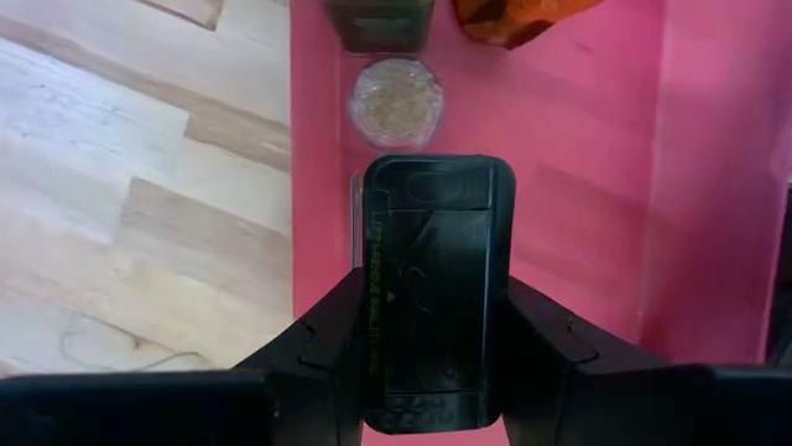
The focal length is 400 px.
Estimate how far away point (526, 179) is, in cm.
21.4
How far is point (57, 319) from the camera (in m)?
0.23
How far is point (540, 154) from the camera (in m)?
0.21
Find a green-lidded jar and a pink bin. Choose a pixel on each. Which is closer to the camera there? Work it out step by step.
Green-lidded jar: at (380, 25), depth ≈ 16.4 cm
Pink bin: at (631, 110), depth ≈ 20.8 cm
Comparison: 16.4 < 20.8
Closer to the camera: green-lidded jar
